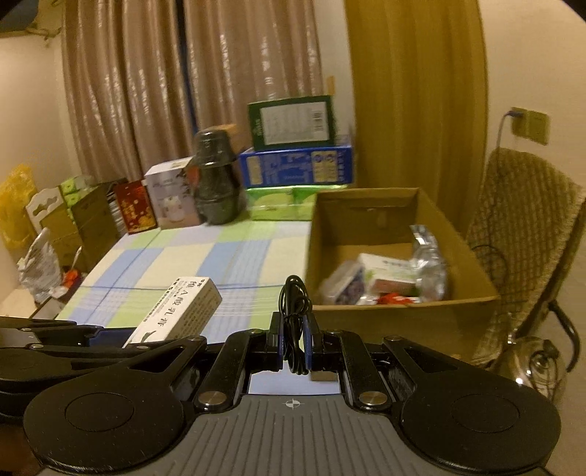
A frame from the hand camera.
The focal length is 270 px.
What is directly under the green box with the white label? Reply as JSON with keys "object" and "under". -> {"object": "blue box", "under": "green box with the white label"}
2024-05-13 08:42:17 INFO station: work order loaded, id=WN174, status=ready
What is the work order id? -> WN174
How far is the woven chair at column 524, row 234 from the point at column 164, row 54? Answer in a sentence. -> My estimate is 190.5 centimetres.
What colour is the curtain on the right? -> mustard yellow
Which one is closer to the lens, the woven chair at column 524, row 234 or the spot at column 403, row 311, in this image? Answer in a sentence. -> That's the spot at column 403, row 311.
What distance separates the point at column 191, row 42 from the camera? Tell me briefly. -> About 116.8 centimetres from the camera.
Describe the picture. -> A black gripper faces a table with a checked cloth, holding boxes, a dark flask and an open cardboard box of packaged items, with curtains behind and a woven chair to the right.
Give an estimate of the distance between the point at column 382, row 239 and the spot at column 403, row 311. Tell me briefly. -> roughly 33.3 centimetres
